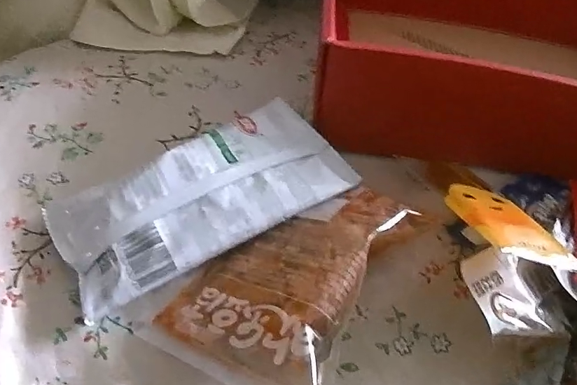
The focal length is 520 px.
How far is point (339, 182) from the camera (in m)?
0.25
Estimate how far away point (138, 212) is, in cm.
22.7
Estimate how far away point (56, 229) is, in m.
0.24
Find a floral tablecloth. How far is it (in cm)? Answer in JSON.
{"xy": [21, 207], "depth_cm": 25.3}
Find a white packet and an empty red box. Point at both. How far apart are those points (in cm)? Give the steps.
White packet: at (196, 207), depth ≈ 23.1 cm
Empty red box: at (511, 102), depth ≈ 24.6 cm
Gap in the image plane ≈ 16.7 cm
Depth gap = 24.6 − 23.1 = 1.5 cm
Straight-line distance = √(gap in the image plane² + depth gap²) = √(16.7² + 1.5²) = 16.8 cm
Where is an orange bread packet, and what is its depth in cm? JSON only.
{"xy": [273, 305], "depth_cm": 20.6}
